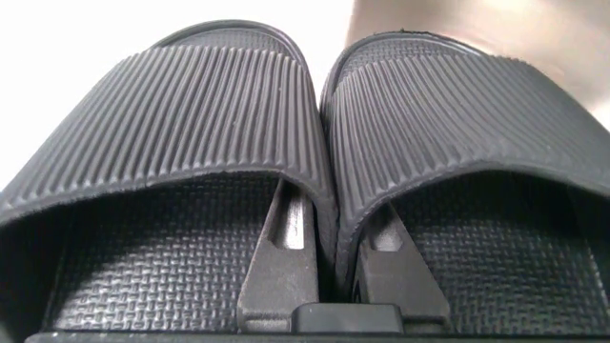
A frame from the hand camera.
(1) the depth at pixel column 158, row 18 in inches? Roughly is fine.
Solution: around 14 inches
